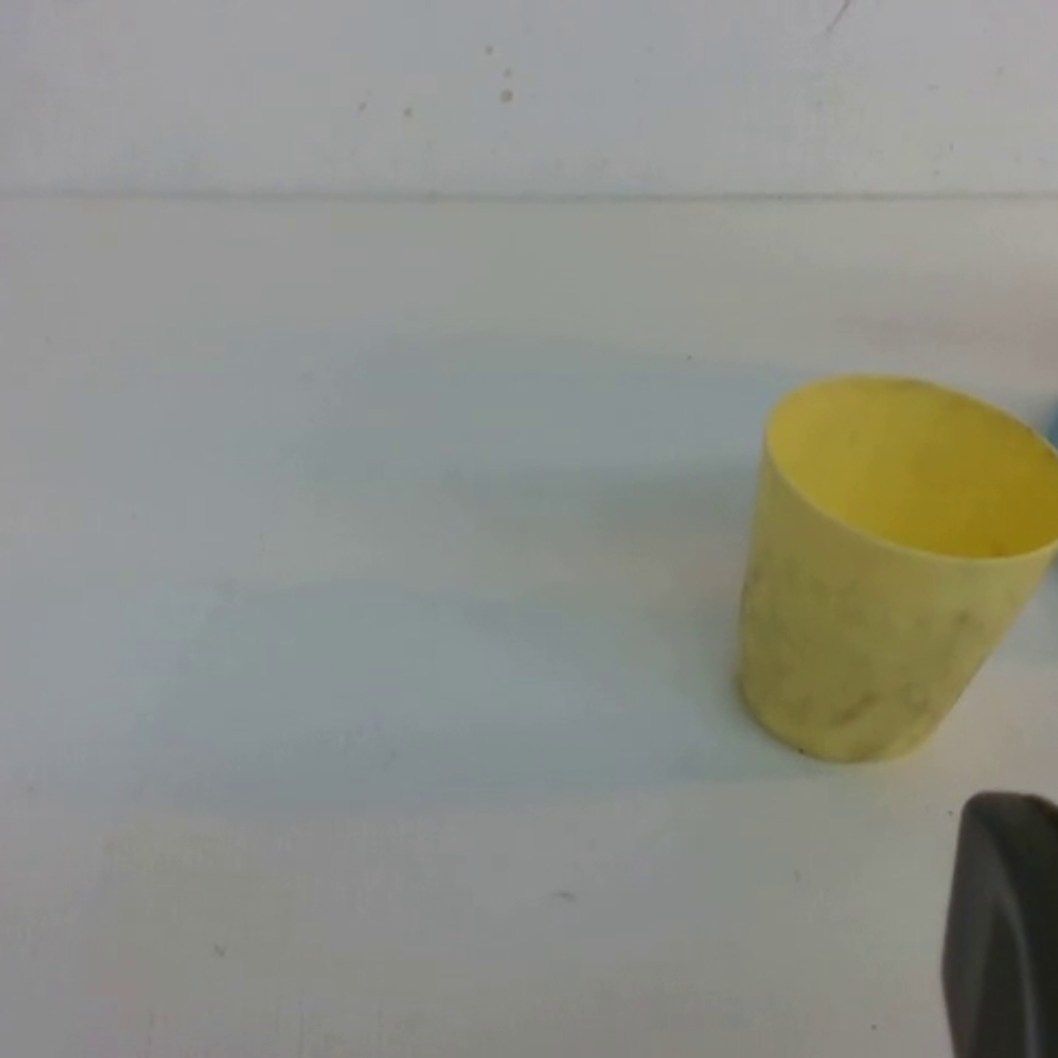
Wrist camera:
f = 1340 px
Prompt: Can you estimate how wide the yellow cup actually is? Tell me briefly.
Response: Just about 6.8 centimetres.

Prompt: How long is the yellow cup, measured along its longest visible side? Answer in a sentence.
Response: I'd put the yellow cup at 10.2 centimetres.

Prompt: Camera-to-yellow cup range? Answer in a sentence.
Response: Its depth is about 37.9 centimetres.

